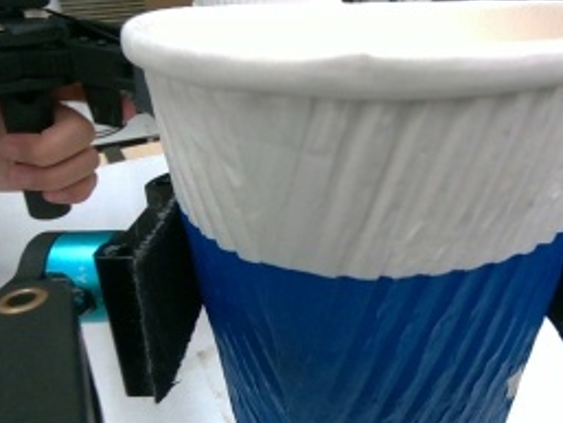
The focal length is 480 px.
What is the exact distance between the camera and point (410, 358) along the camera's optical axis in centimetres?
6.5

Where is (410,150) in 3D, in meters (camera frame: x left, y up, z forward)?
(-0.014, 0.006, 0.049)

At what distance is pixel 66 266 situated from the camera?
0.275ft

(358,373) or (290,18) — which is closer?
(358,373)

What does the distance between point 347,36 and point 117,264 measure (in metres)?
0.064

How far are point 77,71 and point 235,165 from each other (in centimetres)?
21.5

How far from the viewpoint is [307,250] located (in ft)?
0.193

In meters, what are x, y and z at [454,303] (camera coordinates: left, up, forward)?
(-0.023, -0.012, 0.061)

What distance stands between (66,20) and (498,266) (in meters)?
0.256

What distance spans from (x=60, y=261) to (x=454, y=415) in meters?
0.071

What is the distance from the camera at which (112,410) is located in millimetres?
289

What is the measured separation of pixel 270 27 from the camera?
9.6 cm

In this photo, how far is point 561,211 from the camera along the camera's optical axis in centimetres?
6.2

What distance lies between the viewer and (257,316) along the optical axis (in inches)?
2.75

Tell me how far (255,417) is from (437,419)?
32 mm

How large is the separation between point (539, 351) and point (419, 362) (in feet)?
0.946

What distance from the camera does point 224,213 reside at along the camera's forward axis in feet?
0.208

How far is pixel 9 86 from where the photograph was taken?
23.8 centimetres

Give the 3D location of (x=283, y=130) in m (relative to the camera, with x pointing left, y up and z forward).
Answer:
(0.000, 0.009, 0.051)

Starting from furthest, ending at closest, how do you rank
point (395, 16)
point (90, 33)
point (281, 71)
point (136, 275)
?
1. point (90, 33)
2. point (395, 16)
3. point (136, 275)
4. point (281, 71)

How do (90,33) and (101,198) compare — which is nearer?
(90,33)

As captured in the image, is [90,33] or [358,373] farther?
[90,33]

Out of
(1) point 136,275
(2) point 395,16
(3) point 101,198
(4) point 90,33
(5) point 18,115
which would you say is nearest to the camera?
(1) point 136,275
